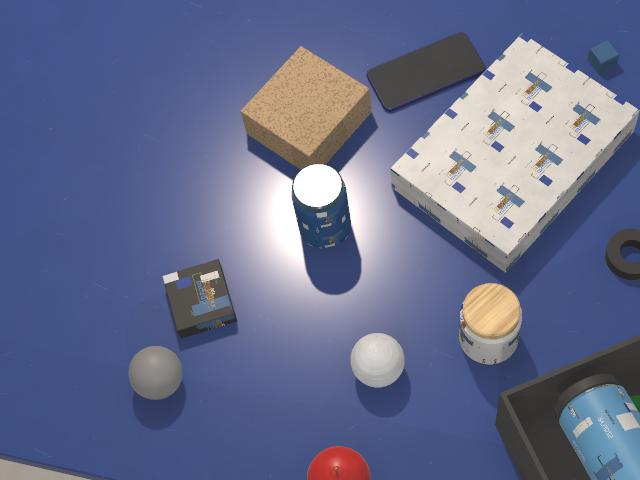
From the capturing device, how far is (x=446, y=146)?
1.577 metres

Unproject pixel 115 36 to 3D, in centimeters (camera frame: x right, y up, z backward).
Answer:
(-30.0, 29.9, -176.9)

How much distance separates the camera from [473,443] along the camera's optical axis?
4.788ft

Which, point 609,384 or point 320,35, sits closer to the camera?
point 609,384

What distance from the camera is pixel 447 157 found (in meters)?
1.570

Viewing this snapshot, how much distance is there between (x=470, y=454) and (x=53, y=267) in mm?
604

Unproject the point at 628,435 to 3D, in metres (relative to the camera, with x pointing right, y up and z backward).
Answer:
(0.337, -0.213, -1.315)

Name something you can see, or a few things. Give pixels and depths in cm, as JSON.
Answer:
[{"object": "ball", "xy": [377, 360], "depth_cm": 144.8}]

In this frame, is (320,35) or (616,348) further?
(320,35)

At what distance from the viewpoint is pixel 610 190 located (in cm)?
159.0

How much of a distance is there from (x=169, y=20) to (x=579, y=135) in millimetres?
625

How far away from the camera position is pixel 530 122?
5.188 feet

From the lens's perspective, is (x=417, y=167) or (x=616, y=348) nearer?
(x=616, y=348)

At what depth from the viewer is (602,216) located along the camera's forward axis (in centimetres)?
157.5

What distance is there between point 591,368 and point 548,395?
2.49 inches

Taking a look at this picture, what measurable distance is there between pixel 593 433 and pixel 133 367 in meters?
0.554

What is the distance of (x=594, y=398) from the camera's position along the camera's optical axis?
4.411 ft

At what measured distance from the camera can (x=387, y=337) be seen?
4.819 ft
